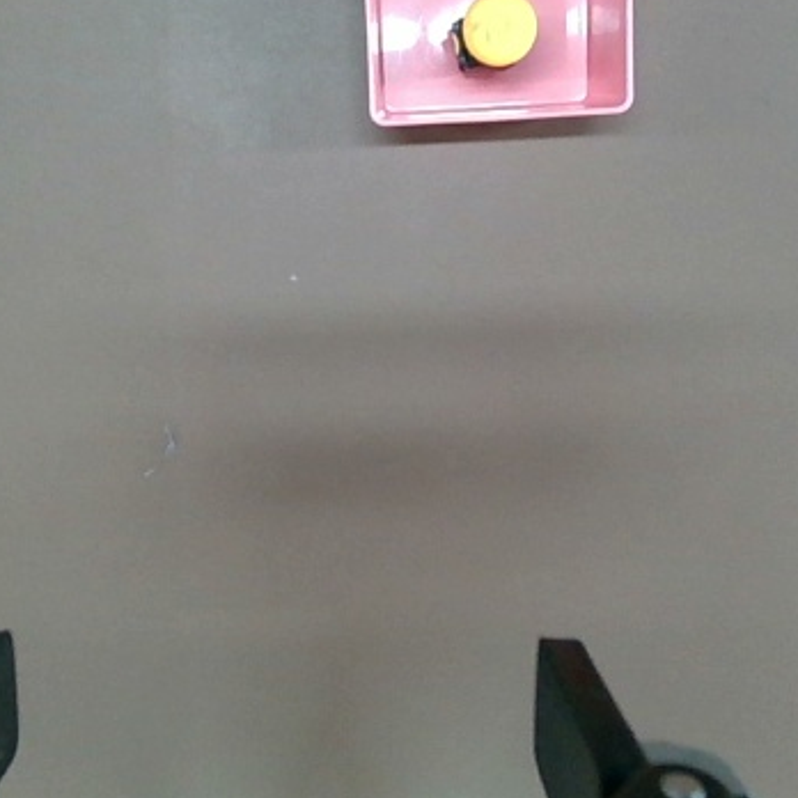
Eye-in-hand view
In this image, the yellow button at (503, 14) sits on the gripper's right.
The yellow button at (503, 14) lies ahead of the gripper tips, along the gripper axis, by 0.324 m.
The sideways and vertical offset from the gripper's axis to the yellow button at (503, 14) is 0.098 m right and 0.193 m up.
